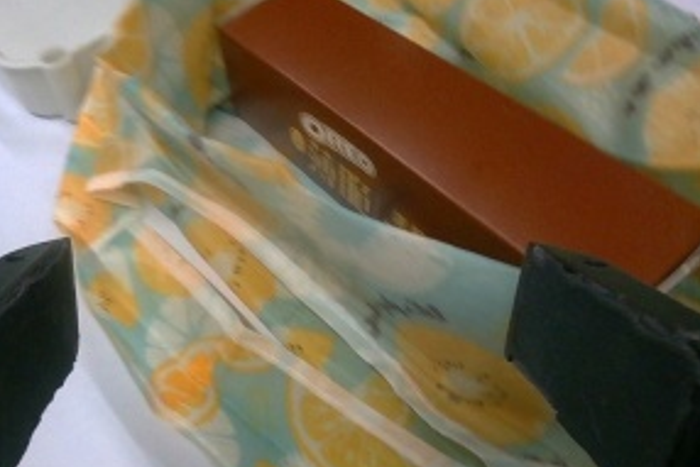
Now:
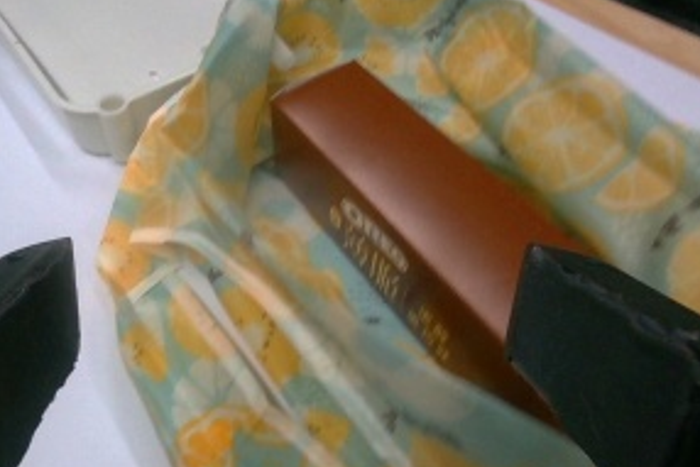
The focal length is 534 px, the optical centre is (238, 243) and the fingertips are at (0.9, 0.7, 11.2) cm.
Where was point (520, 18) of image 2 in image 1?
out of view
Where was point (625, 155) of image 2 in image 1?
[586, 25]
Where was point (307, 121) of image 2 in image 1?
[257, 42]
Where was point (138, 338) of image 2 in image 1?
[104, 286]
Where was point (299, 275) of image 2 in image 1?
[265, 194]
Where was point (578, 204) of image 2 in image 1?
[545, 85]
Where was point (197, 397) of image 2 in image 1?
[171, 336]
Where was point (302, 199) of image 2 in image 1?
[264, 135]
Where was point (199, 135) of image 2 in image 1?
[143, 63]
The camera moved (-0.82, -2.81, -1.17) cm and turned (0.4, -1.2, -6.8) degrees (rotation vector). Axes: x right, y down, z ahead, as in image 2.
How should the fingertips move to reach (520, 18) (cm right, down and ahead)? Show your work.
Same point in image 1: out of view, so can't triangulate
Estimated depth: about 23.7 cm
Right of the camera = (x - centre x) * depth / focal length = (520 - 238) * 23.7 / 534 = 12.5 cm
Down from the camera = (y - centre y) * depth / focal length = (18 - 243) * 23.7 / 534 = -10.0 cm
From the fingertips = (right, down, depth) - fingertips = (12.5, -10.0, 23.7) - (0.9, 0.7, 11.2) = (11.6, -10.7, 12.5) cm
Between the fingers? no
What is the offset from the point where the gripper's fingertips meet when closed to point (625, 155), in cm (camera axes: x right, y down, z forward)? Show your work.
Same point in image 1: (586, 25)
Lens distortion: small
With the camera's turn undone = (586, 25) rotated by (-0.4, 1.2, 6.8) degrees = (625, 70)
Shift in y = 70 - 155 = -85 px
Pixels from centre = 70 - 243 = -173 px
Depth = (focal length * move down - pixels from centre * move ahead) / shift = (534 * (-2.81) - (-173) * (-1.17)) / (-85) = (-1500.54 - 202.41) / (-85) = -1702.95 / (-85) = 20.0 cm
Right of the camera = (x - centre x) * depth / focal length = (625 - 238) * 20.0 / 534 = 14.5 cm
Down from the camera = (y - centre y) * depth / focal length = (155 - 243) * 20.0 / 534 = -3.3 cm
From the fingertips = (right, down, depth) - fingertips = (14.5, -3.3, 20.0) - (0.9, 0.7, 11.2) = (13.6, -4.0, 8.8) cm
Between the fingers? no
